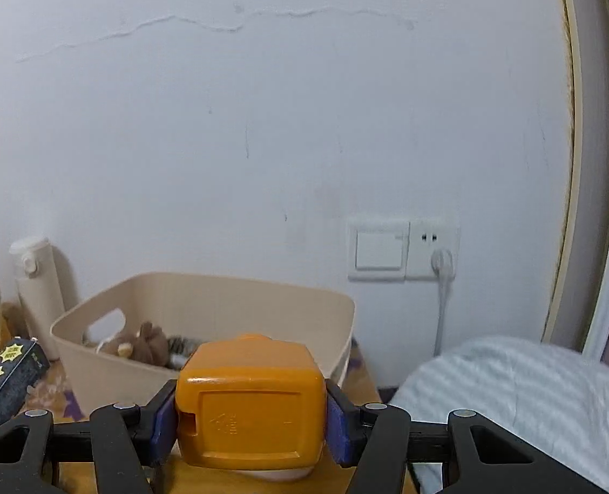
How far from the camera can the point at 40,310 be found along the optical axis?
46.7cm

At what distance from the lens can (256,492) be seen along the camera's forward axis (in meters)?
0.307

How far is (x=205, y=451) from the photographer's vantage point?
0.107m

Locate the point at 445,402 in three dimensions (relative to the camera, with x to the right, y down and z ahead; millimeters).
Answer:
(168, 173, 424)

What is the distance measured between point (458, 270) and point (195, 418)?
557 mm

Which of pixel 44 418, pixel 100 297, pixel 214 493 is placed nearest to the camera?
pixel 44 418

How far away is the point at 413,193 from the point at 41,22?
1.920ft

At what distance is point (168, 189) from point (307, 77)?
0.236 metres

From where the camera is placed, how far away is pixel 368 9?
0.477 m

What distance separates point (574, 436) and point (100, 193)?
25.05 inches

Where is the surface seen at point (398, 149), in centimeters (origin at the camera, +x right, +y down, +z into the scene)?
(13.0, -13.5, 53.6)

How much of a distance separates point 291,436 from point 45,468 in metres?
0.071

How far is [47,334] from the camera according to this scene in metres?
0.478

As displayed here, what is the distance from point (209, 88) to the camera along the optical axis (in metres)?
0.486

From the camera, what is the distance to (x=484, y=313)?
0.625 m

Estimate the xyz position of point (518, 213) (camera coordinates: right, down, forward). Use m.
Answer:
(0.344, -0.061, 0.583)

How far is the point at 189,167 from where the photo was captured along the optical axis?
20.09 inches

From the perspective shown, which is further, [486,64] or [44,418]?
[486,64]

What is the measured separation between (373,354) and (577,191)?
448 mm

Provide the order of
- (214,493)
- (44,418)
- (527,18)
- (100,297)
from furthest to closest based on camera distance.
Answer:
(527,18) > (100,297) > (214,493) > (44,418)

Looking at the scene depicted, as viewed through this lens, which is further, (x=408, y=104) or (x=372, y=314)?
(x=372, y=314)

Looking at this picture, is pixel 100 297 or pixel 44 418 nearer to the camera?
pixel 44 418

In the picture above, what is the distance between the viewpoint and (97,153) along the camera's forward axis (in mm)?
487
